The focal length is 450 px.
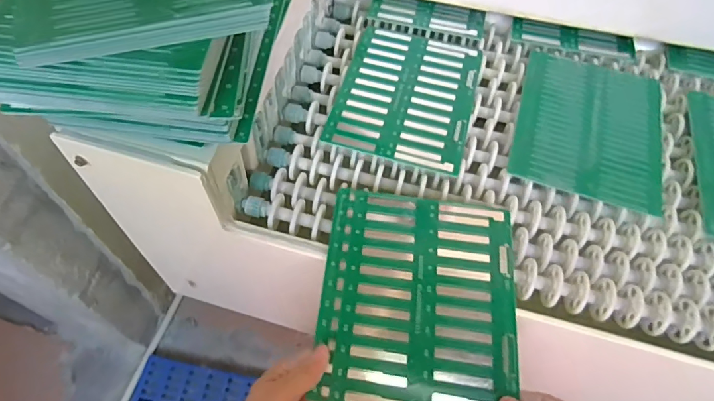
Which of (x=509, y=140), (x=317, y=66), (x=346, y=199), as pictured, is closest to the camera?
(x=346, y=199)

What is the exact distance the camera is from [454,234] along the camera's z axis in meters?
0.466

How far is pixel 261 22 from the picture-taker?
11.49 inches

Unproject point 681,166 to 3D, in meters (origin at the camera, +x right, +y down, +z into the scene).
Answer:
(0.369, -0.039, 0.558)

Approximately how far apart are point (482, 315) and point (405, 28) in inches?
16.43

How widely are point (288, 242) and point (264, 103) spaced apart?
0.517ft

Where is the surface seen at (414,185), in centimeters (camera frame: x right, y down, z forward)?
(6.2, -1.6, 51.3)

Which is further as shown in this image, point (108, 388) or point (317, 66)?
point (108, 388)

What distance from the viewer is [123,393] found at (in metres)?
1.247

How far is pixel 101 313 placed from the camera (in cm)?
101.7

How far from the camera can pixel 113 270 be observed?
100.7 cm

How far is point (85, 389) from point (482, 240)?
133.1 centimetres

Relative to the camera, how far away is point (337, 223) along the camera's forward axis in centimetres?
46.2

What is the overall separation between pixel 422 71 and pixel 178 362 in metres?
1.137

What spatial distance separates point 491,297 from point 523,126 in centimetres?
22.3

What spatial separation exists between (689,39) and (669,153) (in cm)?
34.2

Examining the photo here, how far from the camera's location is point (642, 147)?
21.66 inches

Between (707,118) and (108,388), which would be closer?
(707,118)

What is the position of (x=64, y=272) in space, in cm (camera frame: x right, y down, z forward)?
(-57.4, 14.0, 83.8)

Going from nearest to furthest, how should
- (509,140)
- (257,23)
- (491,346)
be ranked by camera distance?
(257,23) → (491,346) → (509,140)

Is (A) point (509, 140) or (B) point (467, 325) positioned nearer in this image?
(B) point (467, 325)

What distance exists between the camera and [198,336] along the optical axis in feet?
4.373

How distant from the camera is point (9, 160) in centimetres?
63.0
